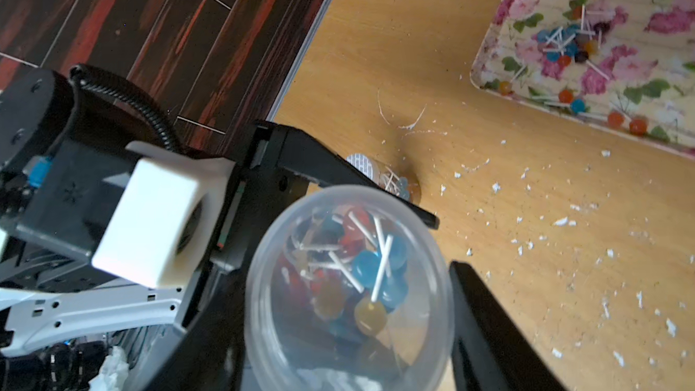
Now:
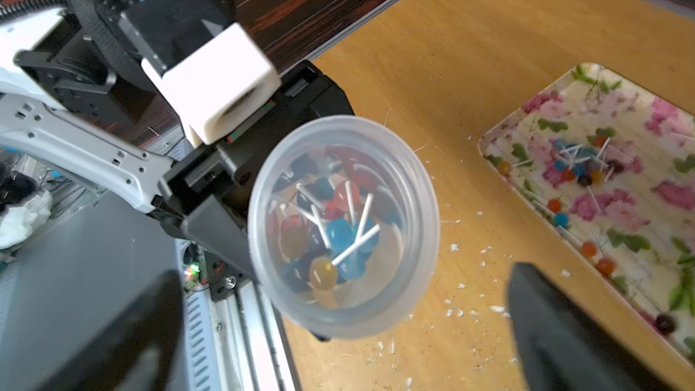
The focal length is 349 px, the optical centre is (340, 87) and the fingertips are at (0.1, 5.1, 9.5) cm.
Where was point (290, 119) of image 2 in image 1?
[266, 189]
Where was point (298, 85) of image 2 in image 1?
[260, 149]
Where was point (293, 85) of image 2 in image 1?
[255, 151]
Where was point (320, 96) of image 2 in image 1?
[283, 150]
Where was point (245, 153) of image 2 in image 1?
[241, 249]
